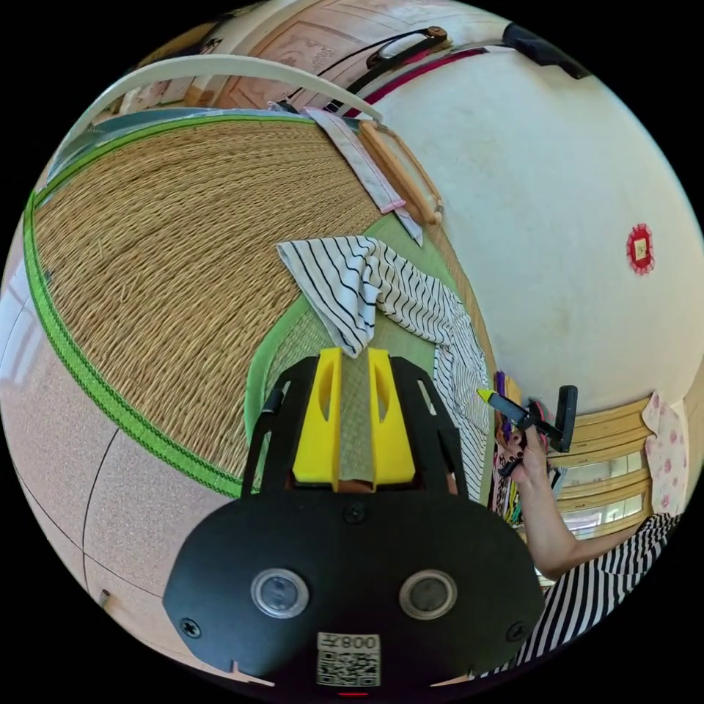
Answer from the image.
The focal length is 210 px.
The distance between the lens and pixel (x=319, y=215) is 32.7 centimetres.
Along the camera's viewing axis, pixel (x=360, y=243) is 37.1 centimetres out.
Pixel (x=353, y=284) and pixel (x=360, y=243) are 11.5 centimetres apart.
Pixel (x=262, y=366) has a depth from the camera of 21.8 centimetres.
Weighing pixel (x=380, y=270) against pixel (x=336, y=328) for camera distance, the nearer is pixel (x=336, y=328).
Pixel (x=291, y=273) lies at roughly 26.6 centimetres from the camera.
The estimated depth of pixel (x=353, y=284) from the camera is 32.9 centimetres.
